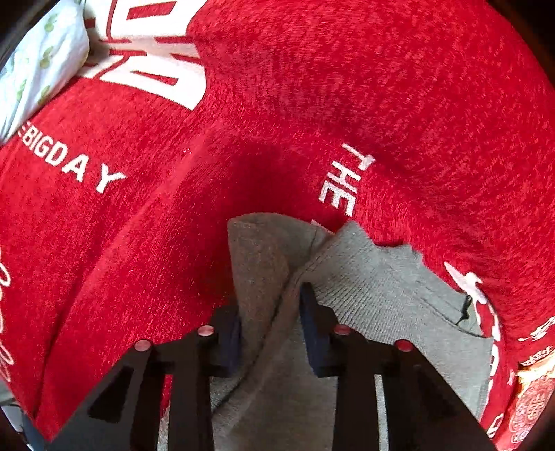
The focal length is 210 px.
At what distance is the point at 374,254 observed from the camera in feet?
0.494

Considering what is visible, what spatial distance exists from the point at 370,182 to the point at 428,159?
7.6 cm

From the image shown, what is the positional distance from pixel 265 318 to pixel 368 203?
143mm

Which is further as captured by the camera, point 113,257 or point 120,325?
point 113,257

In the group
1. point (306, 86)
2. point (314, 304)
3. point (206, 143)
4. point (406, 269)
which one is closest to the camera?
point (314, 304)

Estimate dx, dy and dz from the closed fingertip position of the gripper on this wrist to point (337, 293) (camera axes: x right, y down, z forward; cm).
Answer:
(4.1, 0.0, 0.1)

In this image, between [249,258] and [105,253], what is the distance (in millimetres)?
124

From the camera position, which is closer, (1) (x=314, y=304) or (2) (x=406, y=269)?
(1) (x=314, y=304)

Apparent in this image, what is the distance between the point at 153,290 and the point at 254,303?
0.227 feet

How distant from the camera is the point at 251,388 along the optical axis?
93mm

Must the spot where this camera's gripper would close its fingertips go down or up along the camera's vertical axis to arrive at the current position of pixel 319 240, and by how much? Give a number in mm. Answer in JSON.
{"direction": "up", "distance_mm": 34}

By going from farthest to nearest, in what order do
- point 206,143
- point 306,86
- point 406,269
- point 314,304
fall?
point 206,143, point 406,269, point 306,86, point 314,304

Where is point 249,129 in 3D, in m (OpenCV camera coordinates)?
(-0.022, -0.108, 0.195)

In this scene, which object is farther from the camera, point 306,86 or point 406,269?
point 406,269

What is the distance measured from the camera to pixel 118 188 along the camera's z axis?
0.474ft

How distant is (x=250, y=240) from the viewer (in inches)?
4.59

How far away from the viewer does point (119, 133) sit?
151mm

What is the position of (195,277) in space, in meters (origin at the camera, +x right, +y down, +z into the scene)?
(-0.048, 0.026, 0.127)

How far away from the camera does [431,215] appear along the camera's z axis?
17.4 centimetres

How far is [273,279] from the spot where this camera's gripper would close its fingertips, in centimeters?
2.1

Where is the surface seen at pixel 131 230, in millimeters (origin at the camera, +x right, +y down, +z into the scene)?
(-111, -5, 142)

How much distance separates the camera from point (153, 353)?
0.062 m

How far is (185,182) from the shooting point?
15.7 centimetres

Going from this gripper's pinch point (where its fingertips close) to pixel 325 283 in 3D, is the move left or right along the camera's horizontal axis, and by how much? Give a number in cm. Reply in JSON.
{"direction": "right", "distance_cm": 3.3}

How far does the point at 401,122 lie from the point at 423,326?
16.6 centimetres

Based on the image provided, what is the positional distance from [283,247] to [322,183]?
0.263ft

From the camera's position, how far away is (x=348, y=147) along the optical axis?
179mm
